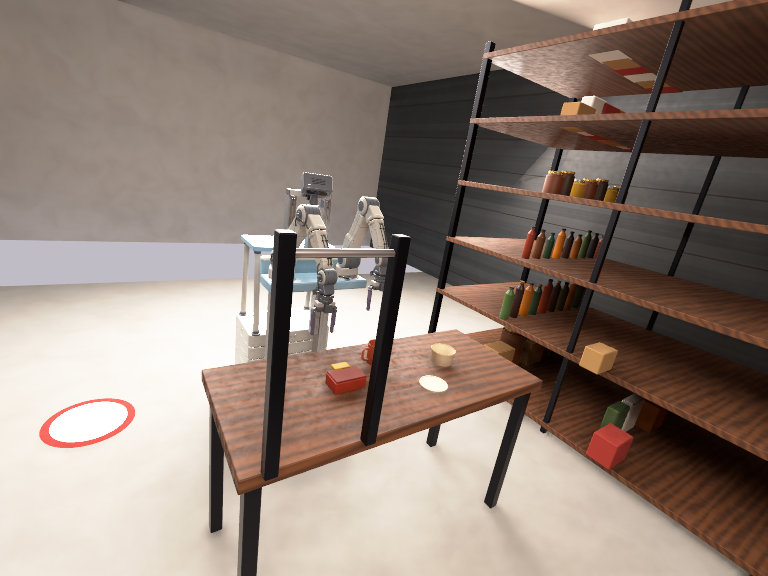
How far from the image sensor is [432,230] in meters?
6.474

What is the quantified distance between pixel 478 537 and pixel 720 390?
5.871ft

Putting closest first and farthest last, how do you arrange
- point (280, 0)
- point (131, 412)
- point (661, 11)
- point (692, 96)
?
point (131, 412), point (661, 11), point (692, 96), point (280, 0)

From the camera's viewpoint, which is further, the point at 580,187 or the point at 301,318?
the point at 580,187

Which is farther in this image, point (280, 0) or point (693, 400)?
point (280, 0)

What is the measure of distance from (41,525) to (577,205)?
16.703 feet

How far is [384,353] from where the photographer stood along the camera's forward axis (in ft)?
3.529

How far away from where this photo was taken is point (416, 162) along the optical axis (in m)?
6.737

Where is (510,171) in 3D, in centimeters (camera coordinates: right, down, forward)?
(175.6, -161.7, 510.1)

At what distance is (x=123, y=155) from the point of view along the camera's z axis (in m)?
5.387

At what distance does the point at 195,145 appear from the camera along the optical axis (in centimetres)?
583.5

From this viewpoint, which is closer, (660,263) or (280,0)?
(660,263)

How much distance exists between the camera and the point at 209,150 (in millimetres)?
5964

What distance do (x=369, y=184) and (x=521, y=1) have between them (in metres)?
4.801

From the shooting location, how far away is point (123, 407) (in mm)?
2296

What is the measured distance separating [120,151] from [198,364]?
4307 millimetres

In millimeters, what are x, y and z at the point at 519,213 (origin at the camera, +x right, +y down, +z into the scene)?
(1850, -1017, 5018)

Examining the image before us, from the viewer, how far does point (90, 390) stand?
7.898 feet

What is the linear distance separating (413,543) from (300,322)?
1377mm

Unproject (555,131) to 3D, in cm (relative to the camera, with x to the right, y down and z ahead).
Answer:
(132.5, -120.9, 283.9)

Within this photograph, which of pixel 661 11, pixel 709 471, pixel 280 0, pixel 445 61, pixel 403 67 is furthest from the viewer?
pixel 403 67

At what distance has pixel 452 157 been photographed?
5991 mm

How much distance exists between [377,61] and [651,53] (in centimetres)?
428.1
